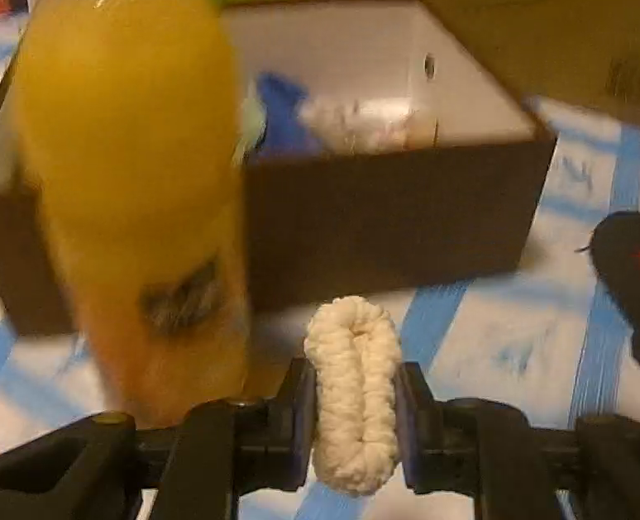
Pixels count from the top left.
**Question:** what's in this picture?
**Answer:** A black gripper holds a cream knitted item over a blue and white cloth, with a bottle of orange liquid and an open brown box behind it.

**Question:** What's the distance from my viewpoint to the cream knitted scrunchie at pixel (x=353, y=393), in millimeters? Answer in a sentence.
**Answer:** The cream knitted scrunchie at pixel (x=353, y=393) sits about 148 millimetres away.

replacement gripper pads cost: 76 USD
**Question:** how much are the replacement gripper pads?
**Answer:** The replacement gripper pads cost 76 USD.

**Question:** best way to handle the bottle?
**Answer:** Keep it upright and grip it firmly.

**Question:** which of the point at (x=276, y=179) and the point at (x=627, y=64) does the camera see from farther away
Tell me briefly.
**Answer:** the point at (x=627, y=64)

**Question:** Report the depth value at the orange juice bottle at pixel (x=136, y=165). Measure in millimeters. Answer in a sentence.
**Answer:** The depth is 203 millimetres.

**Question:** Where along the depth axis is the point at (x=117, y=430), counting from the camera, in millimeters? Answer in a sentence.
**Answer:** The camera is 95 millimetres from the point at (x=117, y=430).

